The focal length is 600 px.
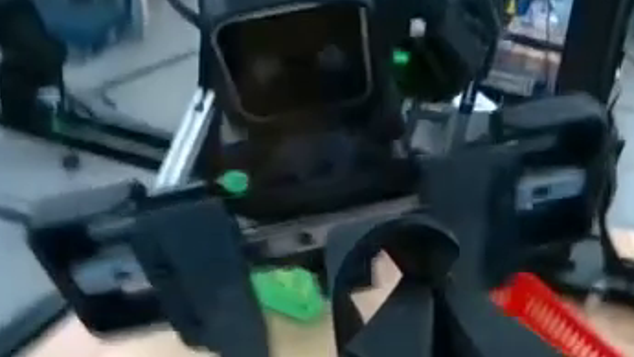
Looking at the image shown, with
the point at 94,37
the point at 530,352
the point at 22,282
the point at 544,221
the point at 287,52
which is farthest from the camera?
the point at 94,37

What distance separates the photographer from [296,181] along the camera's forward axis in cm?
19.5

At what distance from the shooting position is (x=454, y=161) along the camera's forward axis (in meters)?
0.173

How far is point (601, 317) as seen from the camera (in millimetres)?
539

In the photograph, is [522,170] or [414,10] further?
[414,10]

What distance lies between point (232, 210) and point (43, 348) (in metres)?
0.303

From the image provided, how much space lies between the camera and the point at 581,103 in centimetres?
18.3

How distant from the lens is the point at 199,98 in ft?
2.052

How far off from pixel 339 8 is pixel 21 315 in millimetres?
386

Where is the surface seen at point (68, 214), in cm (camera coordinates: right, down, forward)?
(-7.2, 1.1, 18.4)

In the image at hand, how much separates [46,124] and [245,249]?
61.4 centimetres

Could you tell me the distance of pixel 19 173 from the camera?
2.362 metres

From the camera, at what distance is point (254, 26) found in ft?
0.548

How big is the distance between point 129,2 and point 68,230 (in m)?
2.665

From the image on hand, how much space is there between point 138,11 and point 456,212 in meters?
2.719

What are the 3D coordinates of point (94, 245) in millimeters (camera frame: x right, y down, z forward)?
(-67, 21, 190)

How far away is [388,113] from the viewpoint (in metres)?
0.193

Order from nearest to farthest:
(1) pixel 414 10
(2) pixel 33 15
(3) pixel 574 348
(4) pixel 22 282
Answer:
(1) pixel 414 10 → (3) pixel 574 348 → (2) pixel 33 15 → (4) pixel 22 282

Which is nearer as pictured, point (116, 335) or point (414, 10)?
point (116, 335)

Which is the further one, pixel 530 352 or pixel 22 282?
pixel 22 282

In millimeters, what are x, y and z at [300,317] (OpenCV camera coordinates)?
(-12, 111, 480)

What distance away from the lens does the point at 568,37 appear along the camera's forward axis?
46.8 centimetres

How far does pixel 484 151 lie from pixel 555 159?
3.1 cm
